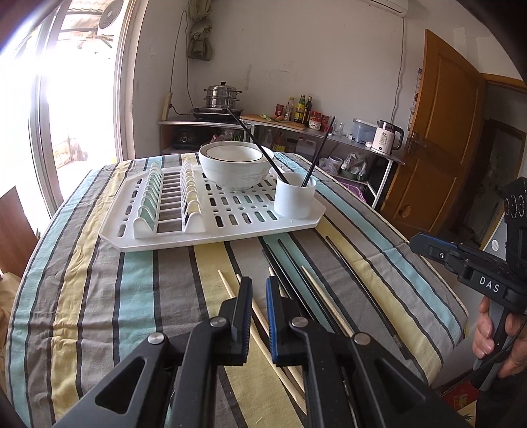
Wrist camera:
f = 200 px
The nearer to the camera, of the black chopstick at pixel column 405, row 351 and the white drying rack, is the black chopstick.
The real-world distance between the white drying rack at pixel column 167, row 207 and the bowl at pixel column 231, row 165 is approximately fourteen centimetres.
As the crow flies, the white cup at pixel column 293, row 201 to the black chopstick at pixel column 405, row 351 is twenty-nine centimetres.
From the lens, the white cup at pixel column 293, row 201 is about thirty-three centimetres away.
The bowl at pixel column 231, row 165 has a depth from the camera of thirty-four centimetres.
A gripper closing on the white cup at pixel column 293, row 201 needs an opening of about seven centimetres.
